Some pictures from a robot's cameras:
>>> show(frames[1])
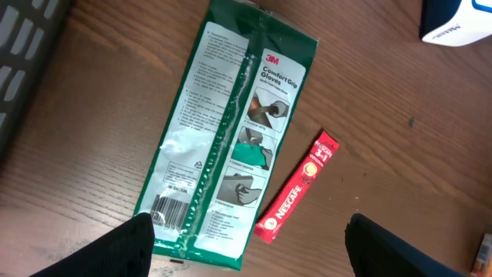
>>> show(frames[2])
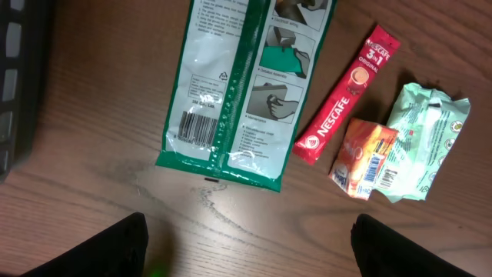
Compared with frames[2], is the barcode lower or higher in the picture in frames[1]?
lower
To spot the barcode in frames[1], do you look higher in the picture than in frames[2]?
no
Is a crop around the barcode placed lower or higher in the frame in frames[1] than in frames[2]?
lower
